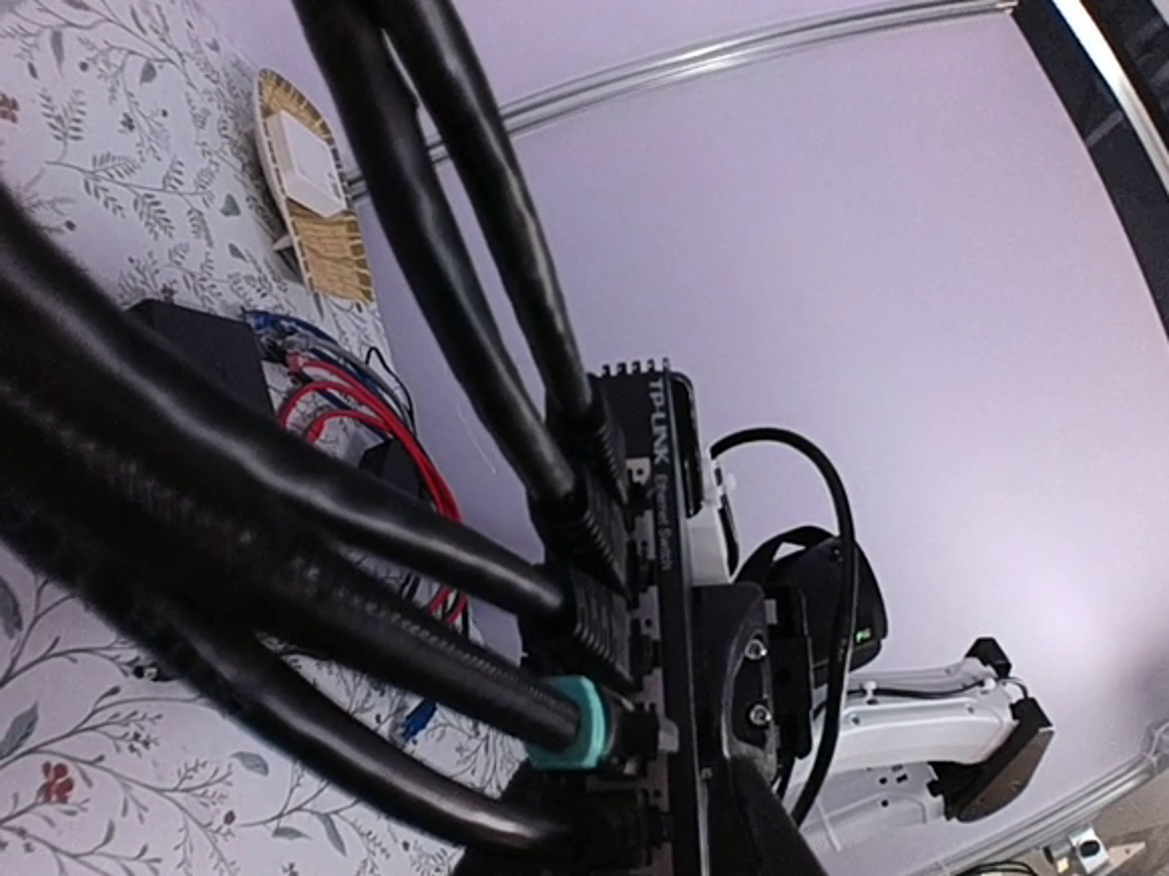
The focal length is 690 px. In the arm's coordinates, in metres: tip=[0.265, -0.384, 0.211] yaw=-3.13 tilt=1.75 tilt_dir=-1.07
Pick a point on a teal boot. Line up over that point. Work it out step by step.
Teal boot: at (587, 726)
Spot straight below the gripper: (638, 783)
Error right in the picture ≈ -0.018 m
Error up in the picture ≈ -0.022 m (measured parallel to the ground, though from here the point appears above the landing spot)
Picture right, in the arm's axes = (cos(yaw), sin(yaw)) = (cos(-3.13), sin(-3.13)) = (-1.000, -0.012)
Picture up, in the arm's axes = (-sin(yaw), cos(yaw)) = (0.012, -1.000)
Move = error right · picture right + error up · picture up = -0.018 · (-1.000, -0.012) + (-0.022) · (0.012, -1.000) = (0.018, 0.022) m
New position = tip + move = (0.265, -0.384) + (0.018, 0.022) = (0.283, -0.362) m
Distance to move = √(0.018² + 0.022²) = 0.028 m
Lined up before moving (within 0.02 m)? 0.028 ≥ 0.02, so no
